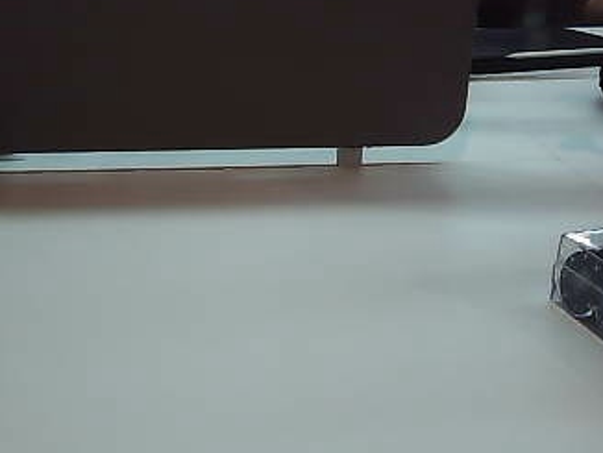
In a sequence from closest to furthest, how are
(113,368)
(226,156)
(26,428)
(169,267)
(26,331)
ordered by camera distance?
(26,428) < (113,368) < (26,331) < (169,267) < (226,156)

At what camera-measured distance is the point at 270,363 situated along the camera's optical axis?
1.547 feet

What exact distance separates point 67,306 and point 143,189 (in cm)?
21.7

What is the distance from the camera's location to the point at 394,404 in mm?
439

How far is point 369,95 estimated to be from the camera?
2.510 feet

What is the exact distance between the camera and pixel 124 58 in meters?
0.721

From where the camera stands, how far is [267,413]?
0.428m

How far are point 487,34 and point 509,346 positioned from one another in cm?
93.6

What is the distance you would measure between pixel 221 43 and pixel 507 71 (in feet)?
1.907

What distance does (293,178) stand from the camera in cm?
76.8

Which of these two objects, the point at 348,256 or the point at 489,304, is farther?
the point at 348,256

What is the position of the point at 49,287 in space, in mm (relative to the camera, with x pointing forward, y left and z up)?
(551, 169, -41)

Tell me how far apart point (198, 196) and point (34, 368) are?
28.4 cm

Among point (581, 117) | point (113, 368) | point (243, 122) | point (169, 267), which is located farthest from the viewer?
point (581, 117)

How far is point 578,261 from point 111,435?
0.301 meters

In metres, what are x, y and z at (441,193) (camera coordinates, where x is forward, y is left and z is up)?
(0.739, -0.121, 0.029)

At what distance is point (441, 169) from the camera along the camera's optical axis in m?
0.799

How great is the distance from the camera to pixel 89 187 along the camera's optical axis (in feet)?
2.393

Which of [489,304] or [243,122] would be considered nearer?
[489,304]

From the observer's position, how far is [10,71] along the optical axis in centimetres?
71.3

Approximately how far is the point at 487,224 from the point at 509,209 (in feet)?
0.137

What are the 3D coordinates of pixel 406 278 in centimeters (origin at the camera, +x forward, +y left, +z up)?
(57.9, -7.1, -3.6)

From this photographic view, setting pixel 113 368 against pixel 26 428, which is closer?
pixel 26 428
